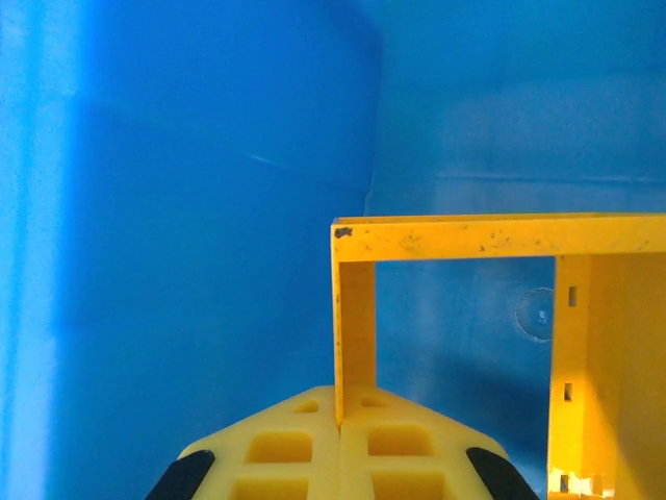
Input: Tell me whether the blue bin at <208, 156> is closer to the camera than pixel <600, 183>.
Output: yep
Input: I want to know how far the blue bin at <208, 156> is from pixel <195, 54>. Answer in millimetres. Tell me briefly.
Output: Somewhere around 19 millimetres.
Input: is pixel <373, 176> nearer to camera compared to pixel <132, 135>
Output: nope
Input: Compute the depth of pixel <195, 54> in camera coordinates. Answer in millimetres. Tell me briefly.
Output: The depth is 78 millimetres.
